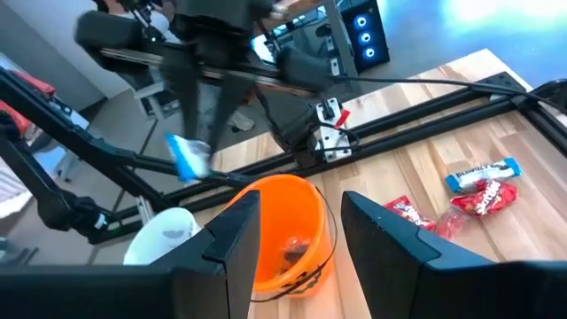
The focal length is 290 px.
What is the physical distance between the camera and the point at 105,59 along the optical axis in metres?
0.230

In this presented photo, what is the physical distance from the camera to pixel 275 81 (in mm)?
240

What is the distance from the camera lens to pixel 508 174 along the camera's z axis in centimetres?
39.6

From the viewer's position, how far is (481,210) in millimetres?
380

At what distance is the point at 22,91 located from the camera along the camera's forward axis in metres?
0.447

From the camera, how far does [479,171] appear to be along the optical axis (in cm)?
41.6

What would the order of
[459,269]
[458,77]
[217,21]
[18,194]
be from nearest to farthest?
1. [459,269]
2. [217,21]
3. [458,77]
4. [18,194]

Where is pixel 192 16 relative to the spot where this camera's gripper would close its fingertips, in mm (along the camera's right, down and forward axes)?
(-69, -111, 78)

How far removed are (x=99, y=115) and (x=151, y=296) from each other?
17.444ft

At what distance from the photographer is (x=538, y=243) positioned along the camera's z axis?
0.350 m

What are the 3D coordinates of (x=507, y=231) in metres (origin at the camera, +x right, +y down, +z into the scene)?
(0.294, 0.097, 0.372)

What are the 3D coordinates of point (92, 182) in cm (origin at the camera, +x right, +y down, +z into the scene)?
(-197.6, 25.8, 299.0)

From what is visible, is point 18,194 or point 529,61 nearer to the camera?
point 529,61

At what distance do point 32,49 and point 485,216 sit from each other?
5.224 m

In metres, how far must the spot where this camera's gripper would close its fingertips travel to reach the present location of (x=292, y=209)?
0.347

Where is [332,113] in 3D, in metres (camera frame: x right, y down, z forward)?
(0.113, -0.097, 0.643)

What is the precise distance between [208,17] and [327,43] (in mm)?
2195

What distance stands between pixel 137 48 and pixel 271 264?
378 mm

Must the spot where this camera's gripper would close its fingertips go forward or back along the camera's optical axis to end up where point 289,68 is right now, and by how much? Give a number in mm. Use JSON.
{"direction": "forward", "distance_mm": 119}

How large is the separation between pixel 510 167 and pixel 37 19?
5.190 metres

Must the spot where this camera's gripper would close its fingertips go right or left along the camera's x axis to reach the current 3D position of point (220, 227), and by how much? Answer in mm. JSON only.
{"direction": "left", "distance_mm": 26}

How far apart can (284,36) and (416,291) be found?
2.888 metres

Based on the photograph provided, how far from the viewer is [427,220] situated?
42.1 centimetres

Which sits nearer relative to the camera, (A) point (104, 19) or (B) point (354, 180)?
(A) point (104, 19)

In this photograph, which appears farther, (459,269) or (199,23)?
(199,23)

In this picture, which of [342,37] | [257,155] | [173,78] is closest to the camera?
[173,78]

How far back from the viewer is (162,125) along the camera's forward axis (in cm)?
311.9
